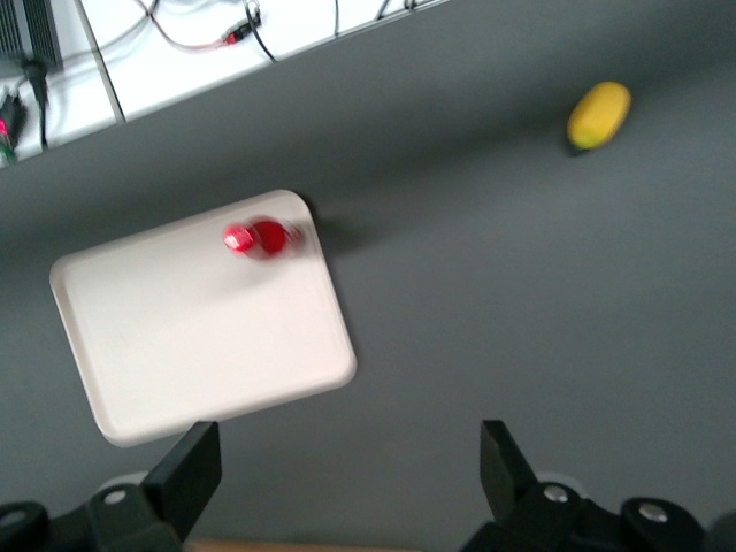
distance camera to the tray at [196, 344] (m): 0.601
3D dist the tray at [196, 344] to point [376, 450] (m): 0.285
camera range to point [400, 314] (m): 0.593
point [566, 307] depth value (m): 0.585
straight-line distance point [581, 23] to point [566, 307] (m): 0.366
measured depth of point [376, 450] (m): 0.604
